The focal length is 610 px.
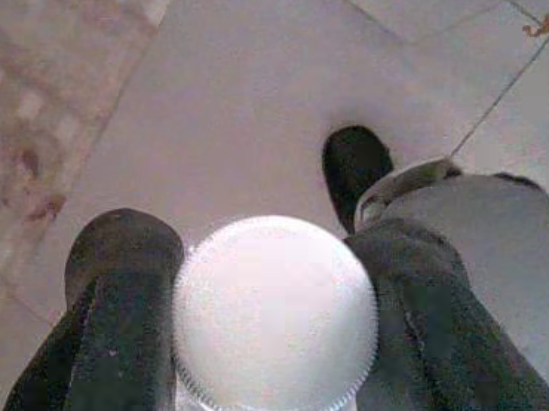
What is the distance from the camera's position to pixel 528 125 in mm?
628

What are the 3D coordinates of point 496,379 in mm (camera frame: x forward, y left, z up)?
(64, -23, -18)

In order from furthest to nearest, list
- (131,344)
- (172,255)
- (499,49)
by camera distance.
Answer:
(499,49) > (172,255) > (131,344)

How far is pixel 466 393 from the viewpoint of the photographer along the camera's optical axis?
0.207 feet

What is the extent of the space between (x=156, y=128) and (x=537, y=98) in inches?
15.19

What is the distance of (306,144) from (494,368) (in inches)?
22.85

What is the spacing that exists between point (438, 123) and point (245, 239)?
0.57m

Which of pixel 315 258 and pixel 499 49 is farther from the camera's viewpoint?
pixel 499 49

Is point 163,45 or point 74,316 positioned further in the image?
point 163,45

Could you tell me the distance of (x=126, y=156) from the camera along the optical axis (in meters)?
0.65

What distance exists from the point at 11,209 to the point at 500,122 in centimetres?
53.6

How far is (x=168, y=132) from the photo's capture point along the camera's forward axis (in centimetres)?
64.5

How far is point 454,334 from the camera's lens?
2.73 inches

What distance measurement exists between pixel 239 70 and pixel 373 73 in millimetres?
135

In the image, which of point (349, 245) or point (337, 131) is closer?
point (349, 245)

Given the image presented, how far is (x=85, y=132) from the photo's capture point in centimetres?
64.9

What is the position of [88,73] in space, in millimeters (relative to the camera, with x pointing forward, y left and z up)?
(636, 200, 142)

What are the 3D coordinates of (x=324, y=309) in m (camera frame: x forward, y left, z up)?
(0.082, -0.006, -0.014)

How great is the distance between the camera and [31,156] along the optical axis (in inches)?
25.91

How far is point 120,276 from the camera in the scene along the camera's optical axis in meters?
0.08

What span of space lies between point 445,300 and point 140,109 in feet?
1.97

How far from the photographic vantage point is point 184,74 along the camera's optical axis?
632 mm

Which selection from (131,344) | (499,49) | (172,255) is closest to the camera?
(131,344)
